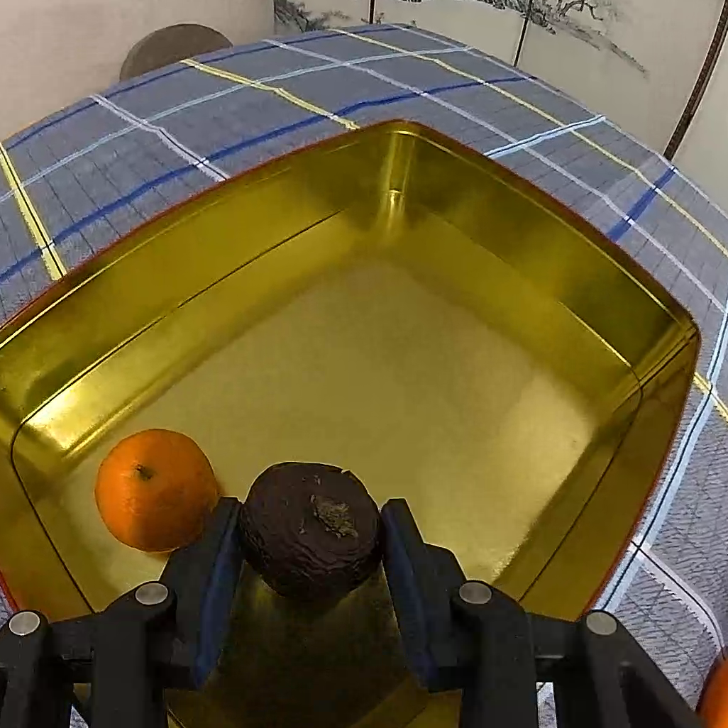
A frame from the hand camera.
depth to the dark brown wrinkled fruit seen at (307, 520) (m): 0.10
gripper opening for the dark brown wrinkled fruit seen at (307, 520) (m): 0.03
